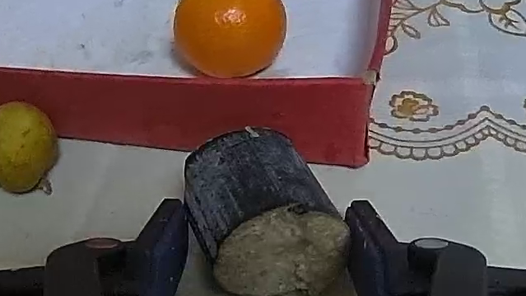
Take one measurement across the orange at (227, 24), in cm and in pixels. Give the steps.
True span ≈ 4.3 cm
Edge pixels: (174, 24), (286, 24)
Span in pixels = 286 − 174 = 112 px
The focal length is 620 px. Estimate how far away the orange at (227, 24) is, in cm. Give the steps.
Depth = focal length × true span / span in pixels = 620 × 4.3 / 112 = 23.8 cm
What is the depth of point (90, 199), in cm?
19.5
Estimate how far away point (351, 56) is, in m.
0.25
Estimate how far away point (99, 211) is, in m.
0.19
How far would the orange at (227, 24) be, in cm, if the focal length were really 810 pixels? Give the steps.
Depth = focal length × true span / span in pixels = 810 × 4.3 / 112 = 31.1 cm
